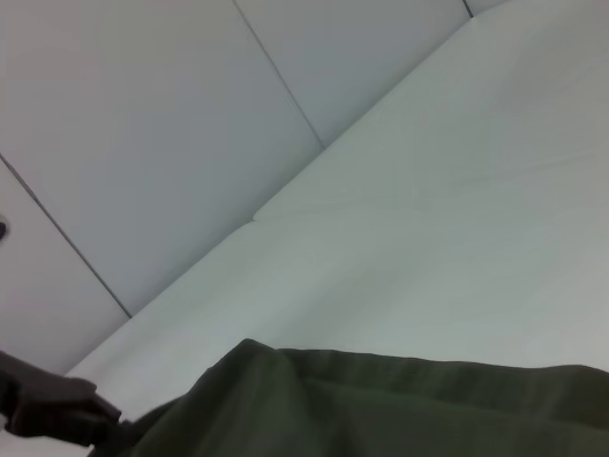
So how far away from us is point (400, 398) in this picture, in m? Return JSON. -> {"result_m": 0.379}
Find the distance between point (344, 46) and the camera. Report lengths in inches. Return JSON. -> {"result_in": 42.9}
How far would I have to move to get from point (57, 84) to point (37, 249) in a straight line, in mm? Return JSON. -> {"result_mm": 202}
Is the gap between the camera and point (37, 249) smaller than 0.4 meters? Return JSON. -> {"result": false}
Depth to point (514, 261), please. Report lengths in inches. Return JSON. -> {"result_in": 17.8}
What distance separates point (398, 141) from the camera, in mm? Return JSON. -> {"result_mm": 863}
